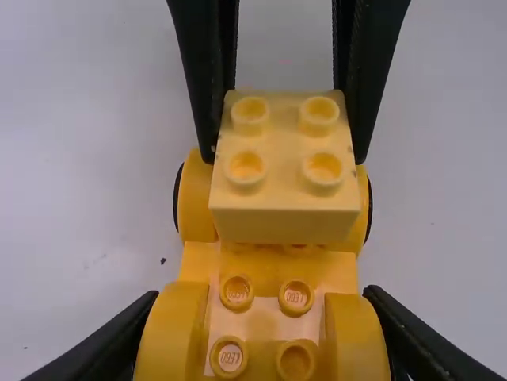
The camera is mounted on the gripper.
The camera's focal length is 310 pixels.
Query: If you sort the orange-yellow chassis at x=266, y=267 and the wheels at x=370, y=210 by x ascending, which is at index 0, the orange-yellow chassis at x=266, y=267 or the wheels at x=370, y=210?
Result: the orange-yellow chassis
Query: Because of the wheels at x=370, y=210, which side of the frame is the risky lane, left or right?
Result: right
